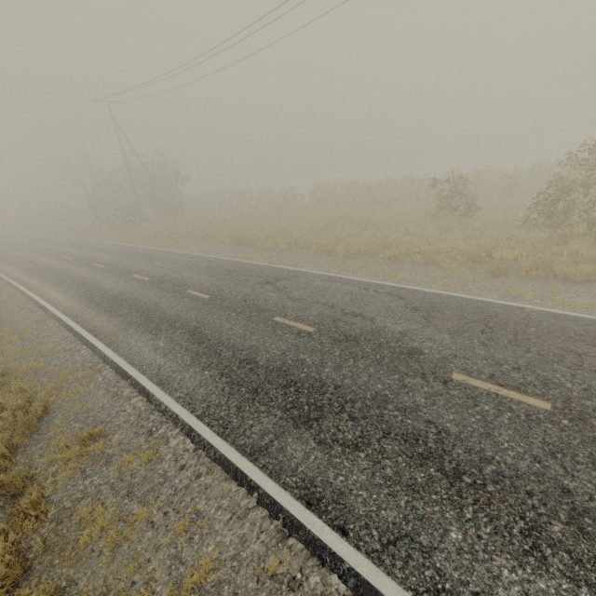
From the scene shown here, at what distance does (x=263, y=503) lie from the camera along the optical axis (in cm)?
448

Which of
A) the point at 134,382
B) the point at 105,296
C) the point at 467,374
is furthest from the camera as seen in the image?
the point at 105,296

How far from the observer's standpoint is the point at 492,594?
3.16m

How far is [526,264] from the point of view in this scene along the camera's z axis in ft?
31.1

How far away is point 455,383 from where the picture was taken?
5.66 m

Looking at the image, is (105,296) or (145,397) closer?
(145,397)

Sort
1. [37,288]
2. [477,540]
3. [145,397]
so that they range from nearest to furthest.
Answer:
[477,540]
[145,397]
[37,288]

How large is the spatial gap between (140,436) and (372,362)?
5.08m

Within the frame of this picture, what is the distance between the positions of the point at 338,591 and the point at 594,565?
2.78 m

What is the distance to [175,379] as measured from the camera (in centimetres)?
727

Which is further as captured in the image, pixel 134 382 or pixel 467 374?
pixel 134 382

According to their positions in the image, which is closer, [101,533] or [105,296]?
[101,533]

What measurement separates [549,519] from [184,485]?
5.16 metres

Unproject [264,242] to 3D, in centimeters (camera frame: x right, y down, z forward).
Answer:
(-194, -316, 1698)

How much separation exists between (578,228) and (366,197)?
46.8 ft

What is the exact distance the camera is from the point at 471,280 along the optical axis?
31.8ft

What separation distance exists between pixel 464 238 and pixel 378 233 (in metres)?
4.17

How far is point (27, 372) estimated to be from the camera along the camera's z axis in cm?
871

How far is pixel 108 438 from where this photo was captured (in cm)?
606

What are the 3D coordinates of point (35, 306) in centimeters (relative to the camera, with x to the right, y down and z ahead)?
(-1240, 42, 1409)

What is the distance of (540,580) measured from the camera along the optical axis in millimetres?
3178
